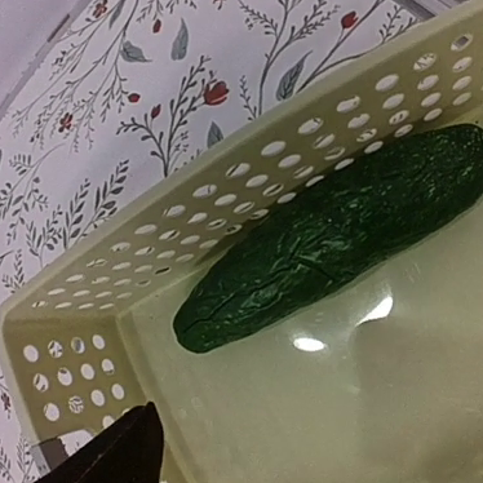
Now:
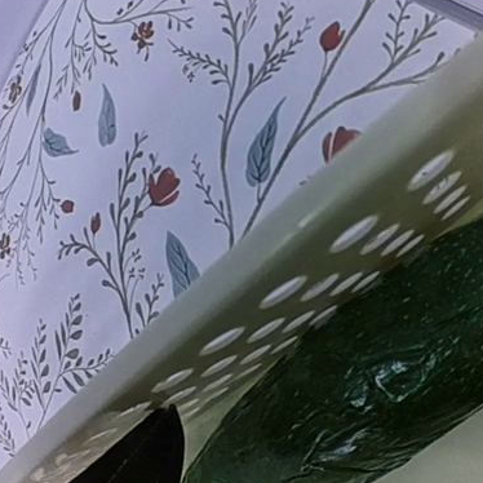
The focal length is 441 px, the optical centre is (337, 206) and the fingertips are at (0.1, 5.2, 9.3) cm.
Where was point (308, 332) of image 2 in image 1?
[302, 190]
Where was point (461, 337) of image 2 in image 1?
[392, 186]
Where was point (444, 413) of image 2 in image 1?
[379, 235]
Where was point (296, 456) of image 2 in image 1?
[283, 255]
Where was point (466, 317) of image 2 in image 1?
[397, 176]
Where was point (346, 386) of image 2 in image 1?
[323, 208]
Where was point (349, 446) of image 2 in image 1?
[319, 249]
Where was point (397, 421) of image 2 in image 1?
[350, 233]
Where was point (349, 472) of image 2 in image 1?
[316, 272]
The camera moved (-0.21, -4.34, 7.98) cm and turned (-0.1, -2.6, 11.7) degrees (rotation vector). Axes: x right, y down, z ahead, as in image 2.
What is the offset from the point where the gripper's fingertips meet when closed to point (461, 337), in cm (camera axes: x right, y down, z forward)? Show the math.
Same point in image 1: (392, 186)
Lens distortion: noticeable, but triangulation still works here
Corrected for the turn = (392, 186) rotated by (0.1, 2.6, -11.7) degrees = (407, 172)
Shift in y = 172 - 337 = -165 px
Pixels from centre = 172 - 206 = -34 px
Depth = (focal length * move down - pixels from centre * move ahead) / shift = (441 * (-4.34) - (-34) * 7.98) / (-165) = (-1913.94 - (-271.32)) / (-165) = -1642.62 / (-165) = 10.0 cm
Right of the camera: about 3.0 cm
Down from the camera: about 3.1 cm
From the fingertips = (right, down, depth) - fingertips = (3.0, 3.1, 10.0) - (0.1, 5.2, 9.3) = (2.9, -2.1, 0.7) cm
Would closing now pinch that exact spot? maybe
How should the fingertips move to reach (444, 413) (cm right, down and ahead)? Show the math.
Same point in image 1: (379, 235)
Lens distortion: too large to triangulate
Depth by eye: about 9.4 cm
Right of the camera: about 2.5 cm
Down from the camera: about 4.9 cm
From the fingertips = (right, down, depth) - fingertips = (2.5, 4.9, 9.4) - (0.1, 5.2, 9.3) = (2.4, -0.3, 0.1) cm
Would closing now pinch that exact spot? maybe
